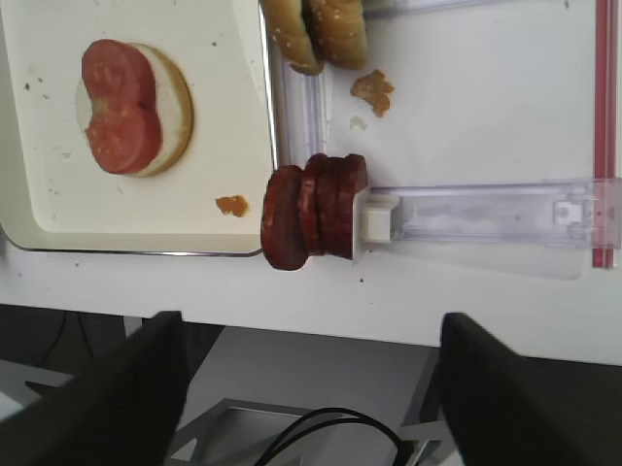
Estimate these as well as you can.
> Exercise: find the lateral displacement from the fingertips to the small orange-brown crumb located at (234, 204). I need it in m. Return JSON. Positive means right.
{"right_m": -0.055}
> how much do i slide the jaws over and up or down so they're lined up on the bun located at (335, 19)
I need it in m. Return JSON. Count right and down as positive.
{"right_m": 0.011, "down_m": -0.079}
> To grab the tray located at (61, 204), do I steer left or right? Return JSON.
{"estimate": "left"}
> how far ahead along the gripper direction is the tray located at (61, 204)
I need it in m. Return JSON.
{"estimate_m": 0.274}
